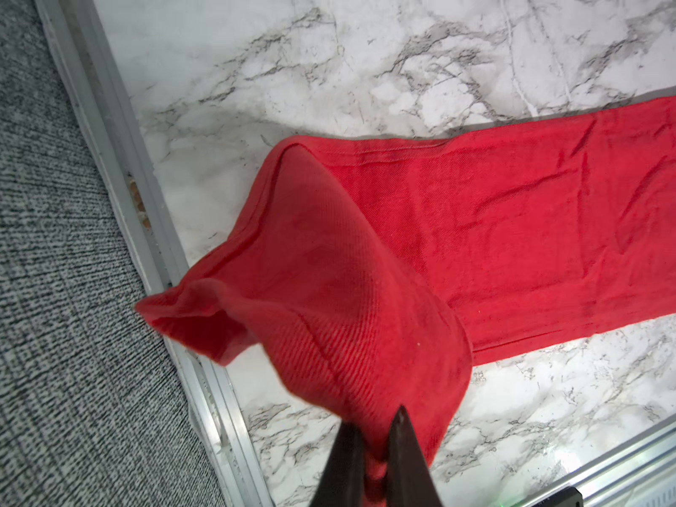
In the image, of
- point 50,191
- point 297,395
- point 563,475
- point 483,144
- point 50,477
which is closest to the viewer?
point 297,395

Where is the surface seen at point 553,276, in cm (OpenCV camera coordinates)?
(24.5, 2.4, 29.6)

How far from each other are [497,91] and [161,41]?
30.4cm

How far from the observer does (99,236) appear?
0.893ft

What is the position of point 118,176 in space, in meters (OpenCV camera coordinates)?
(-0.200, -0.066, 0.289)

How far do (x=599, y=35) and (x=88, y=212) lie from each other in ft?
1.761

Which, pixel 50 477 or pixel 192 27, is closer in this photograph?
pixel 50 477

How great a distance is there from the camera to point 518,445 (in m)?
0.322

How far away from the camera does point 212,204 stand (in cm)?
25.5

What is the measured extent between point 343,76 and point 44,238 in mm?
254

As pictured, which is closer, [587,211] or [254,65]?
[254,65]

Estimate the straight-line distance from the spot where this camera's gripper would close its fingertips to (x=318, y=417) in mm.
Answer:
218

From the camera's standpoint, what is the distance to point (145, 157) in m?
0.248

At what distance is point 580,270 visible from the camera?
0.982 feet

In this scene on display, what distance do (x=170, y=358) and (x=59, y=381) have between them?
0.118 m

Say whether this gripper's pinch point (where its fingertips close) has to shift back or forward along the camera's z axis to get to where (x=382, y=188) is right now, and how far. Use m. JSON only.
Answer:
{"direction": "forward", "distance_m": 0.174}

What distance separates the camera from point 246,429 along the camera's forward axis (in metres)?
0.276

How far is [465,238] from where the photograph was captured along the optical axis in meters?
0.282

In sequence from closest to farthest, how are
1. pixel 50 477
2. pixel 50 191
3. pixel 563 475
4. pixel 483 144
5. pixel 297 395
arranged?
pixel 297 395 < pixel 50 477 < pixel 50 191 < pixel 483 144 < pixel 563 475

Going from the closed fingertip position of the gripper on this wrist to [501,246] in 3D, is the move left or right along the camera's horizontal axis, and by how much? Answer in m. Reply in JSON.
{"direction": "right", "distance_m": 0.164}

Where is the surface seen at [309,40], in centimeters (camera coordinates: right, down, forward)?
(-2.3, -17.3, 25.4)

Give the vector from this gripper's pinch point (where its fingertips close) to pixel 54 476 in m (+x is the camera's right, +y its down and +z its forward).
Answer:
(-0.174, 0.069, 0.088)

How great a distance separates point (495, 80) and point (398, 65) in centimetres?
10.6

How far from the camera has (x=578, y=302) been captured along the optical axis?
0.995 feet

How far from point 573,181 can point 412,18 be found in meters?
0.234

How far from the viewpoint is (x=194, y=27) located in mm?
243

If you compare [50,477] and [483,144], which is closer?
[50,477]
